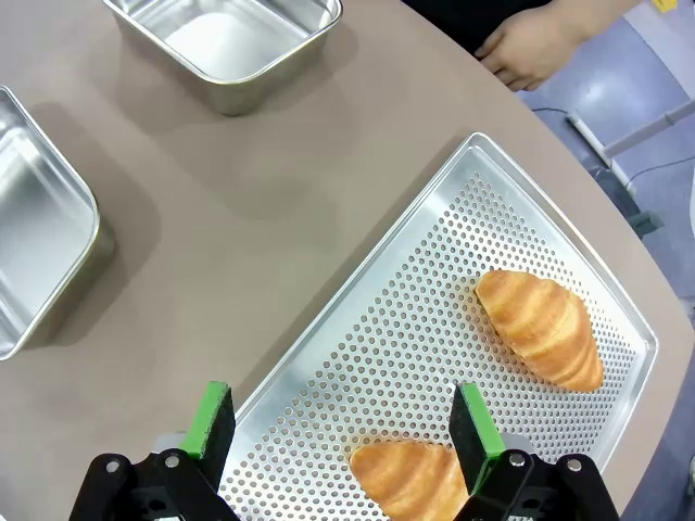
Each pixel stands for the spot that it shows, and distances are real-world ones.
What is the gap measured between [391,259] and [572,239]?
17.8 centimetres

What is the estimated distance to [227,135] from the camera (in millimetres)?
269

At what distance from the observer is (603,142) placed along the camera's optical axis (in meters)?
1.526

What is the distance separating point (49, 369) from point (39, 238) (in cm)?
9.8

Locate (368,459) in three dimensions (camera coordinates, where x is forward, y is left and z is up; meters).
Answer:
(0.233, -0.013, -0.124)

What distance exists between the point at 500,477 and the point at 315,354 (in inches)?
7.37

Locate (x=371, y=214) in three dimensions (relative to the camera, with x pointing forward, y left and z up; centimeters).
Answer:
(28.3, -1.7, 3.9)

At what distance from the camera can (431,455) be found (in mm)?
230

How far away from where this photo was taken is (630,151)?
1.524 metres

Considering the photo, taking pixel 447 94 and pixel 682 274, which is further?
pixel 682 274

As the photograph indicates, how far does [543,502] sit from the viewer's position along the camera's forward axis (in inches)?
3.12

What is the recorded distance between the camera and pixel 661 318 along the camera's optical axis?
0.337 meters

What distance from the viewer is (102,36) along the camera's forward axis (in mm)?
258

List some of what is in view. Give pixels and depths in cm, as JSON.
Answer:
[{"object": "perforated tray", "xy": [358, 327], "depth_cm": 26.7}]

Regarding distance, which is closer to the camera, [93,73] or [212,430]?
[212,430]

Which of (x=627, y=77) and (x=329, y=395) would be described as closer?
(x=329, y=395)

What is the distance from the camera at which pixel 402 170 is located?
0.960ft

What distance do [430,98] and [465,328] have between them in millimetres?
193
